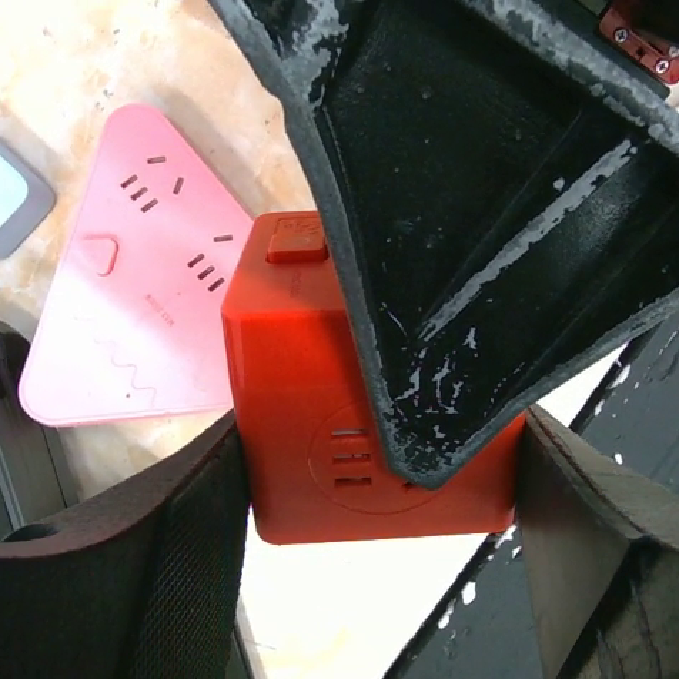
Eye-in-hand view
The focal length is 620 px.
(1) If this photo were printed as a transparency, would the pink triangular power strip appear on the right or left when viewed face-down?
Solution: right
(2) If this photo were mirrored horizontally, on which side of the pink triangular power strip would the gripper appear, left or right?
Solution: left
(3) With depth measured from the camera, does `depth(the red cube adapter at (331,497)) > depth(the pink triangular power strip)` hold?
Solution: no
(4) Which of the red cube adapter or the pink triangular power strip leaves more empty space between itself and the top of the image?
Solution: the red cube adapter
